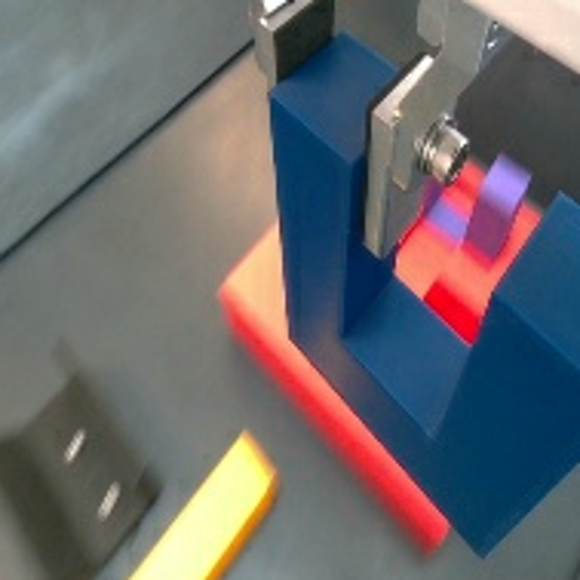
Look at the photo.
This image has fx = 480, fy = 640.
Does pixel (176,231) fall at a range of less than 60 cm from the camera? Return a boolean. true
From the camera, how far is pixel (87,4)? around 53.8 cm
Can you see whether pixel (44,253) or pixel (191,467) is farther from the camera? pixel (44,253)
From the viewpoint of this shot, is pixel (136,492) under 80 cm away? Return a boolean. true
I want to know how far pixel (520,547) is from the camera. around 36.6 cm
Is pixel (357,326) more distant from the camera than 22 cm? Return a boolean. false
